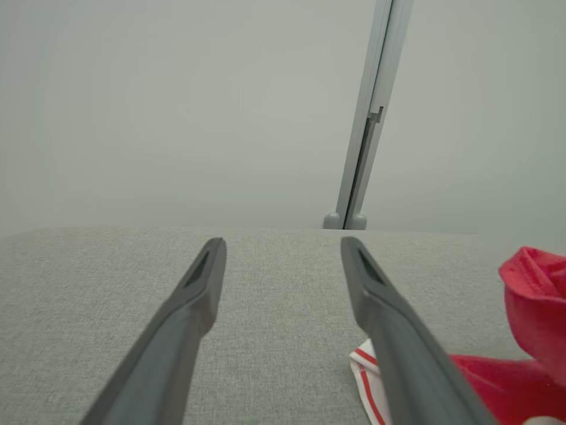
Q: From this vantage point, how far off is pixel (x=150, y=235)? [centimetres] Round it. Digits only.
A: 38
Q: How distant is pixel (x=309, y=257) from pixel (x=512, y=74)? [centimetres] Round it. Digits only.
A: 67
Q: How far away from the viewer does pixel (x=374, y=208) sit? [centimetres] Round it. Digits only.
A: 77
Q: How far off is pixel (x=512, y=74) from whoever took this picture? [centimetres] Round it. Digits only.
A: 63
